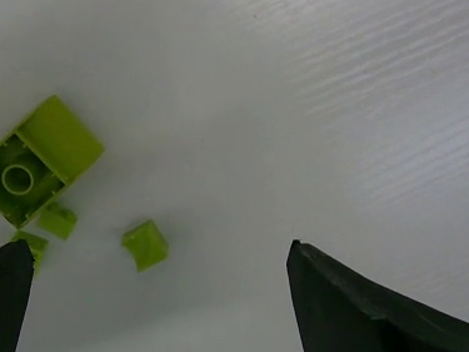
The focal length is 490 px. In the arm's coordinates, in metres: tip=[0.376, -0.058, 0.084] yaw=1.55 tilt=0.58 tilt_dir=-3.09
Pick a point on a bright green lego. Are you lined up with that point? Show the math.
Bright green lego: pixel (51, 148)
Where the gripper would land: (172, 185)
Gap right in the picture: about -0.047 m
Gap up in the picture: about 0.021 m
Picture right, in the arm's axes = (cos(yaw), sin(yaw)) = (cos(1.55), sin(1.55)) = (0.021, 1.000)
Picture up, in the arm's axes = (-sin(yaw), cos(yaw)) = (-1.000, 0.021)
Move = gap right * picture right + gap up * picture up = -0.047 * (0.021, 1.000) + 0.021 * (-1.000, 0.021) = (-0.022, -0.047) m
Goal = tip + move = (0.376, -0.058) + (-0.022, -0.047) = (0.354, -0.105) m
Distance to move = sqrt((-0.022)^2 + (-0.047)^2) = 0.052 m
Lined up (within 0.02 m)? 0.052 >= 0.02, so no
